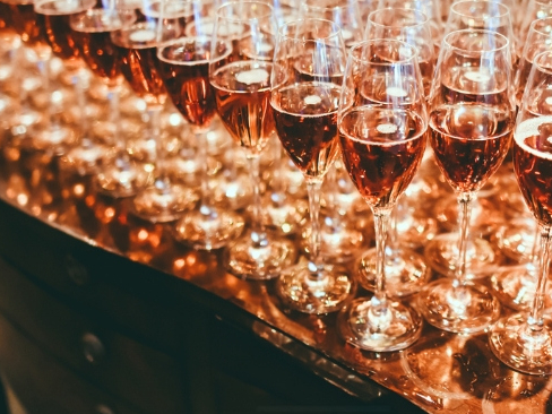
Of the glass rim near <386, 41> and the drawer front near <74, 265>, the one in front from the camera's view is the glass rim.
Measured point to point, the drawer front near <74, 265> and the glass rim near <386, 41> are 33 centimetres apart.
